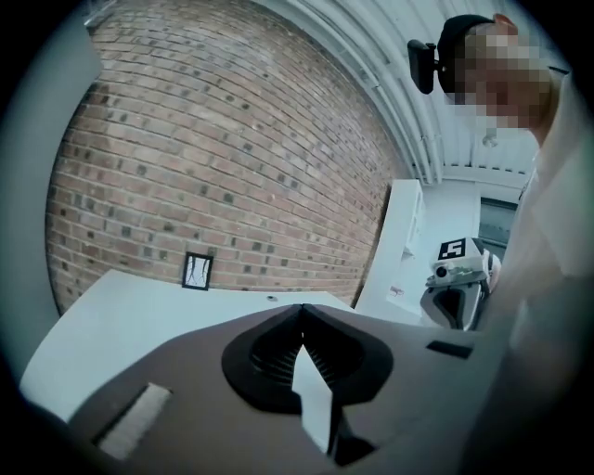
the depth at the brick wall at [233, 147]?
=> Approx. 49.8 cm
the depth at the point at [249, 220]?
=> Approx. 61.1 cm
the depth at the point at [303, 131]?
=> Approx. 65.9 cm
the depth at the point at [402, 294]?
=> Approx. 139.8 cm
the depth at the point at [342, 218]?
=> Approx. 97.7 cm
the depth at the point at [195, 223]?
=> Approx. 48.1 cm
